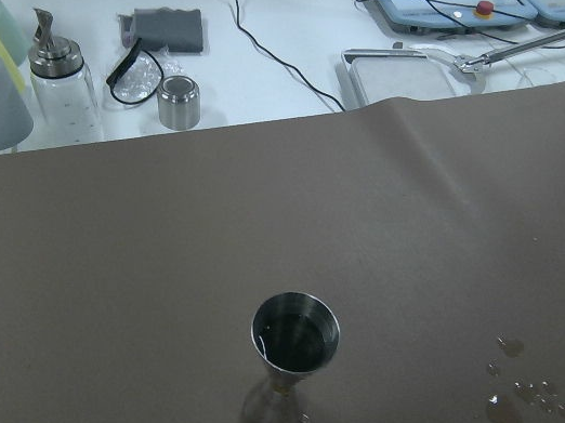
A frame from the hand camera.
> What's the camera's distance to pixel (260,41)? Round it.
Around 85 cm.
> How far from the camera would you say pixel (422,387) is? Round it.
About 38 cm from the camera.
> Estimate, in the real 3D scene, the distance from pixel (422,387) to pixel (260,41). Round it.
About 65 cm, straight-line.
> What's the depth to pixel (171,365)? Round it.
37 cm or so.
